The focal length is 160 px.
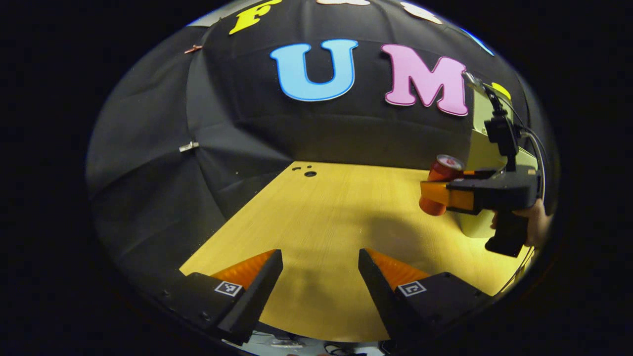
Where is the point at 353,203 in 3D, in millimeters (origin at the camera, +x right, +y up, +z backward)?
(113, -74, -481)

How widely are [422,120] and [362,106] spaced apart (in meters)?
0.242

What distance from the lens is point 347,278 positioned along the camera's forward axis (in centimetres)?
25.6

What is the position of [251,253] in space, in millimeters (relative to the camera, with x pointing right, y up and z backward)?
(-157, -192, -321)

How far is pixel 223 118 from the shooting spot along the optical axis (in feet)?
2.041

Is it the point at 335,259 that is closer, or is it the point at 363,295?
the point at 363,295

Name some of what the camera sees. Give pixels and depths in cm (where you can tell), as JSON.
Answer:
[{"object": "bin", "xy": [475, 148]}, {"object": "yellow table", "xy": [321, 217], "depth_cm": 43.7}, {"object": "pop can", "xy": [443, 170]}]

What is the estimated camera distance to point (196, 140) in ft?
1.861

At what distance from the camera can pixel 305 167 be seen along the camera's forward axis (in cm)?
75.8

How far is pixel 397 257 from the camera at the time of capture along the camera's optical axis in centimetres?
28.5

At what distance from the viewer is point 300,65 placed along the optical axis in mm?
434

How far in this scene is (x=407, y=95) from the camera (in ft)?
1.359

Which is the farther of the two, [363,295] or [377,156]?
[377,156]

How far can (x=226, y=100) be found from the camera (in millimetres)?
583

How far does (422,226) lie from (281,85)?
73.7 centimetres

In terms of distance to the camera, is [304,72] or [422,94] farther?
[304,72]

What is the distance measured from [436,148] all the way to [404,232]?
1.452 feet

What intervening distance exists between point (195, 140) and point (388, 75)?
2.858 feet
